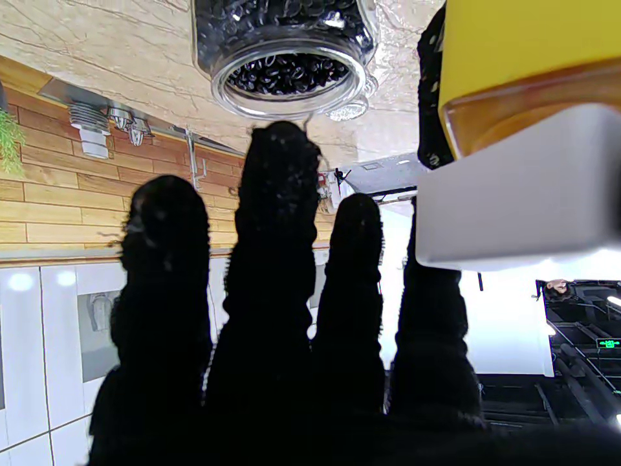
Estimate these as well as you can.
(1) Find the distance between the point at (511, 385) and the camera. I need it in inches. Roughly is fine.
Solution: 164
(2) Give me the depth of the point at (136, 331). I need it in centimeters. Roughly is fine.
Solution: 8
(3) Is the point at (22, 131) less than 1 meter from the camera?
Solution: yep
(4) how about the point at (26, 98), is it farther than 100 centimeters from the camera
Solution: nope
